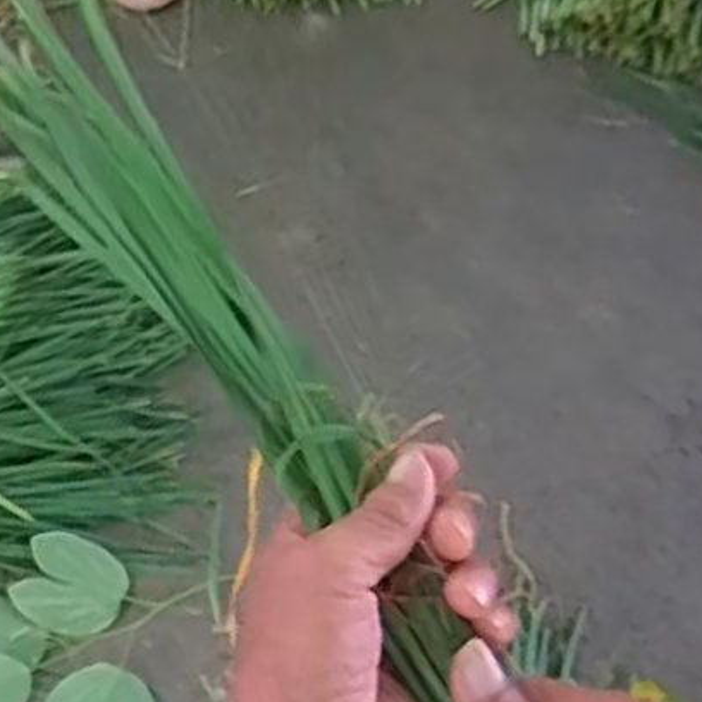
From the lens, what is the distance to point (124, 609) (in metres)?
0.967

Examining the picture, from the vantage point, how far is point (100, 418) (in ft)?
3.520

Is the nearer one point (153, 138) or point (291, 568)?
point (291, 568)

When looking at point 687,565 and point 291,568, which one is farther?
point 687,565

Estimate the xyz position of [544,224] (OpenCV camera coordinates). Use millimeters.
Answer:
(200, -130, 1322)

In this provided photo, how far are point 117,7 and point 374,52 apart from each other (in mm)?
313

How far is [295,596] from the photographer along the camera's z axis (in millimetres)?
365

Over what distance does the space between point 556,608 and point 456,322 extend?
313 mm

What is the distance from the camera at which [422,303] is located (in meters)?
1.234

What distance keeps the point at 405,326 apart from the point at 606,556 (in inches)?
12.47

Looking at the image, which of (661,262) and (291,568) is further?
(661,262)

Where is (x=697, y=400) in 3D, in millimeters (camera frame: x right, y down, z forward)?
(328, 49, 1206)

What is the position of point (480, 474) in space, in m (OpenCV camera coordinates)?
(0.116, 0.112, 1.110)

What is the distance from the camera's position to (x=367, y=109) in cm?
139.1

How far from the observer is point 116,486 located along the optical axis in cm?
103.1

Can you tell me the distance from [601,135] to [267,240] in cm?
41.0

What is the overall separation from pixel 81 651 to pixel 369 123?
2.286ft

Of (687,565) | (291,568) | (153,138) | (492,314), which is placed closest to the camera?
(291,568)

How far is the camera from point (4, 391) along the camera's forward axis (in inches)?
40.61

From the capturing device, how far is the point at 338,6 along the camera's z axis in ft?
5.063

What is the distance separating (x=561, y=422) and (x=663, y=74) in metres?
0.523

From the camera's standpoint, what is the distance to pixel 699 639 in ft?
3.375

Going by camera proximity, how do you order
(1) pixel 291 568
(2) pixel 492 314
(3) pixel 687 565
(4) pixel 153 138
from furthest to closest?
1. (2) pixel 492 314
2. (3) pixel 687 565
3. (4) pixel 153 138
4. (1) pixel 291 568
